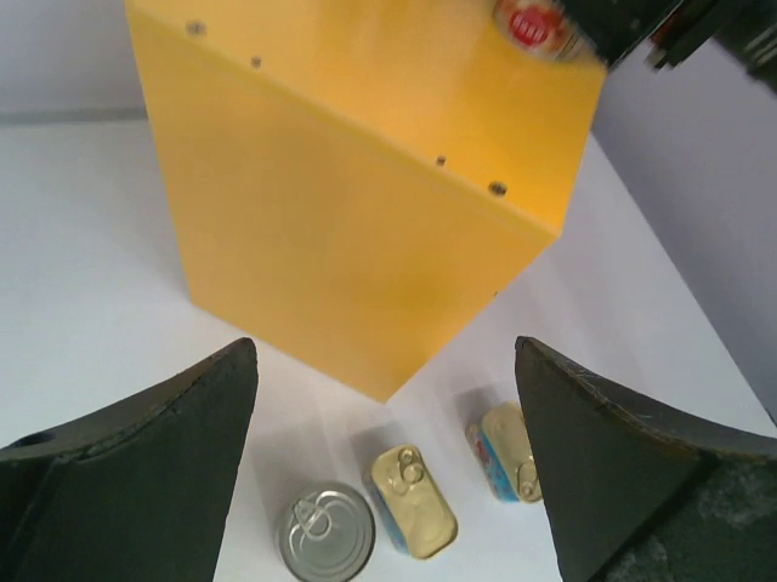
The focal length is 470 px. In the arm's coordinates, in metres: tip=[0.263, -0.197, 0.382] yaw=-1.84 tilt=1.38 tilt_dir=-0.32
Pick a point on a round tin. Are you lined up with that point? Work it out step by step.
Round tin: at (328, 524)
Where the gripper would land if lowered vertically: (287, 484)
Offset right in the picture ≈ 0.026 m
Offset up in the picture ≈ -0.039 m
Picture right, in the arm's axes = (cos(yaw), sin(yaw)) = (cos(-1.84), sin(-1.84)) = (-0.266, -0.964)
Picture up, in the arm's axes = (-sin(yaw), cos(yaw)) = (0.964, -0.266)
Move = offset right · picture right + offset up · picture up = 0.026 · (-0.266, -0.964) + (-0.039) · (0.964, -0.266) = (-0.045, -0.015) m
New position = tip + move = (0.263, -0.197) + (-0.045, -0.015) = (0.218, -0.212) m
Distance to move = √((-0.045)² + (-0.015)²) = 0.047 m
Lined up (within 0.02 m)? 0.047 ≥ 0.02, so no
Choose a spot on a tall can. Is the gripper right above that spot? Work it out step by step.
Tall can: at (536, 24)
Where the gripper would land if lowered vertically: (287, 484)
Offset right in the picture ≈ 0.096 m
Offset up in the picture ≈ 0.221 m
Picture right, in the arm's axes = (cos(yaw), sin(yaw)) = (cos(-1.84), sin(-1.84)) = (-0.266, -0.964)
Picture up, in the arm's axes = (-sin(yaw), cos(yaw)) = (0.964, -0.266)
Move = offset right · picture right + offset up · picture up = 0.096 · (-0.266, -0.964) + 0.221 · (0.964, -0.266) = (0.188, -0.151) m
New position = tip + move = (0.263, -0.197) + (0.188, -0.151) = (0.451, -0.348) m
Distance to move = √(0.188² + (-0.151)²) = 0.241 m
Lined up (within 0.02 m)? 0.241 ≥ 0.02, so no
